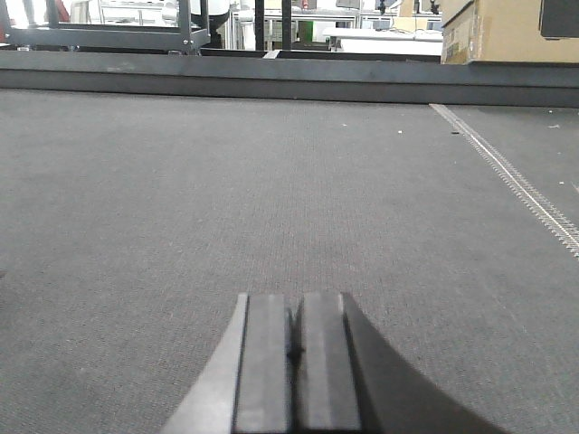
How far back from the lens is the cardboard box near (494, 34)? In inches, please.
32.6 in.

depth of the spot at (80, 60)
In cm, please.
91.1 cm.

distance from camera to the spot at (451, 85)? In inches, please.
34.5 in.

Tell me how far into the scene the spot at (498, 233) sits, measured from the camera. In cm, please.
42.6 cm.

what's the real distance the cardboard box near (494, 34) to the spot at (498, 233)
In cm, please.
55.4 cm.

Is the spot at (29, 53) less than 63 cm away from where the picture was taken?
No.

